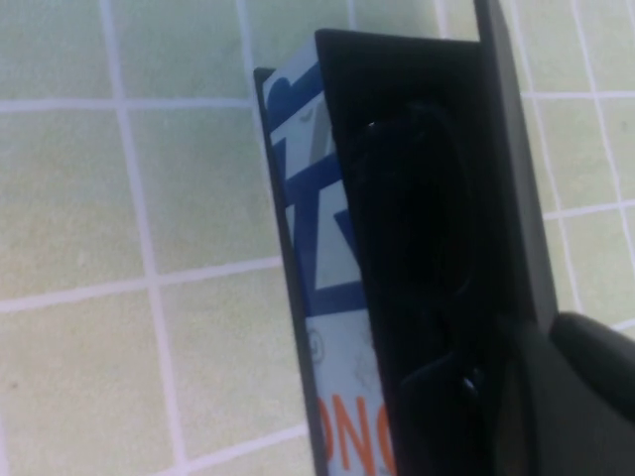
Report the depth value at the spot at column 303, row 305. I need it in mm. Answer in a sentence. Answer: Measured from the camera, the spot at column 303, row 305 is 171 millimeters away.
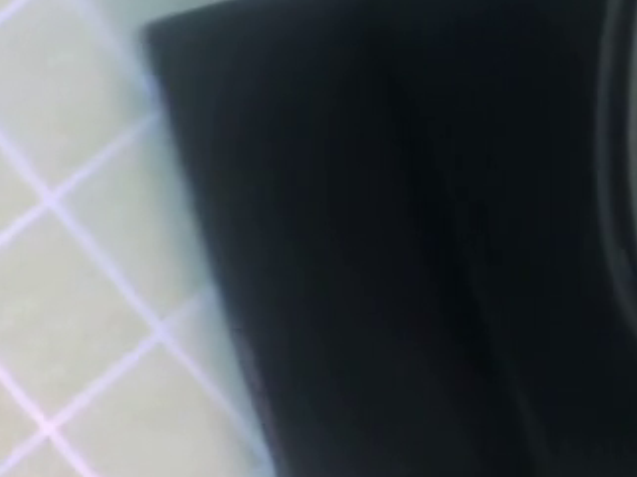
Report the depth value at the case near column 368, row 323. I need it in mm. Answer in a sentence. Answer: Measured from the camera, the case near column 368, row 323 is 323 millimeters away.
